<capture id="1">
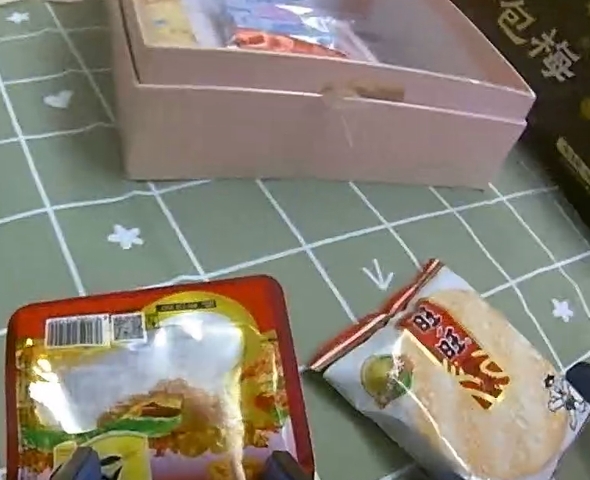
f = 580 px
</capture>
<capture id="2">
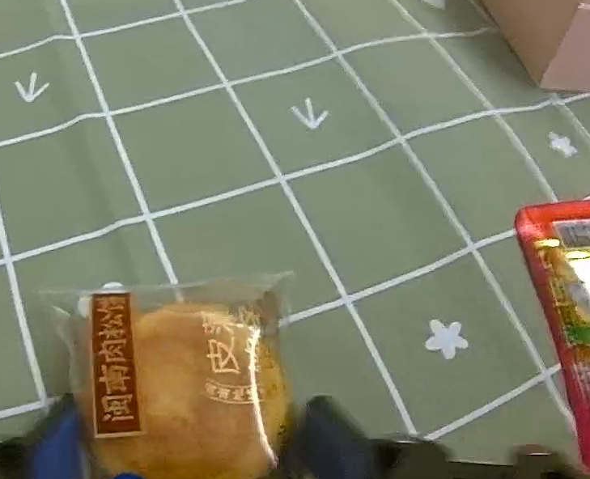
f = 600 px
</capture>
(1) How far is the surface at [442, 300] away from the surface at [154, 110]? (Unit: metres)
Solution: 0.122 m
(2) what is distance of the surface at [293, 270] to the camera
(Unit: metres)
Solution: 0.188 m
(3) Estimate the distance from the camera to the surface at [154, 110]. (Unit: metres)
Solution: 0.215 m
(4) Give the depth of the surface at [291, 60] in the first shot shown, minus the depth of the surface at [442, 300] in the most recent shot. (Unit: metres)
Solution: 0.036 m
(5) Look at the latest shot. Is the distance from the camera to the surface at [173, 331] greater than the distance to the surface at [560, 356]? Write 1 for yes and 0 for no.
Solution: 0
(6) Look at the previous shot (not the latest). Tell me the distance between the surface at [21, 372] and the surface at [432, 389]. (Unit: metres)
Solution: 0.140 m
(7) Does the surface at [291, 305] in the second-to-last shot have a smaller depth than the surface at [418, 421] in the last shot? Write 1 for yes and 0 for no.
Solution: 0
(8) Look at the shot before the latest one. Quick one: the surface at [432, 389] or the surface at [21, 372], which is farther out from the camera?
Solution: the surface at [432, 389]
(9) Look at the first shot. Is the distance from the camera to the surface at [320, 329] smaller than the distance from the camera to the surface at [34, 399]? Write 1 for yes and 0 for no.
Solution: 0
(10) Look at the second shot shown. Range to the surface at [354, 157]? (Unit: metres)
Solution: 0.215 m
